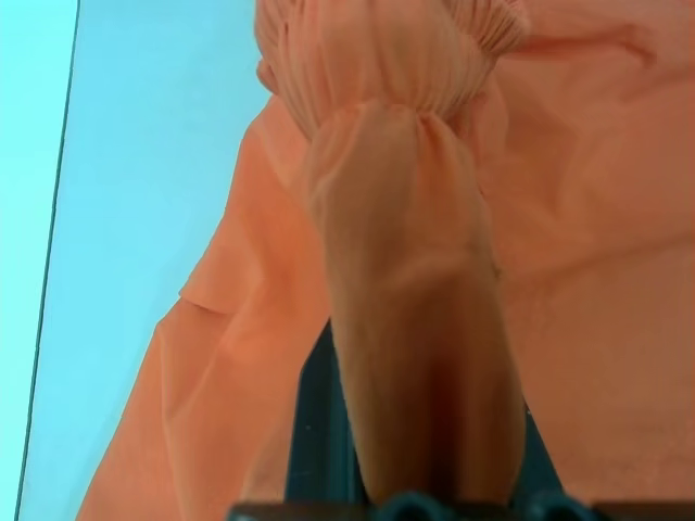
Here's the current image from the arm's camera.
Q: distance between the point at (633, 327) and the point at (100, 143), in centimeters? 28.9 centimeters
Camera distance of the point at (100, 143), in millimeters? 258 millimeters
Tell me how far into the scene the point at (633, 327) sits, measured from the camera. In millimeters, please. 150 millimeters
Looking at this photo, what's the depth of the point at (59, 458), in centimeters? 20.7 centimeters
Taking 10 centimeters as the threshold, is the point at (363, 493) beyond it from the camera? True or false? False
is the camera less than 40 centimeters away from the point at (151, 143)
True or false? True
